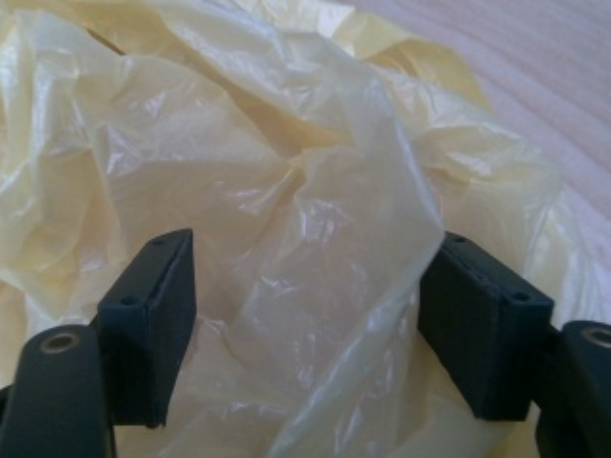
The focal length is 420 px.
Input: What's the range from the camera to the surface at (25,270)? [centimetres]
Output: 9.4
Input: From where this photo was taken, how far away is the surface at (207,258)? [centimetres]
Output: 9.8
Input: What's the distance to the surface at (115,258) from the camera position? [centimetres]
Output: 9.6
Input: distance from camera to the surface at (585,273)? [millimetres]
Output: 97
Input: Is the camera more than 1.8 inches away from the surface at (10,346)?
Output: Yes.
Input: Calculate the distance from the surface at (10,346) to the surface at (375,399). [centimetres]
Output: 8.2
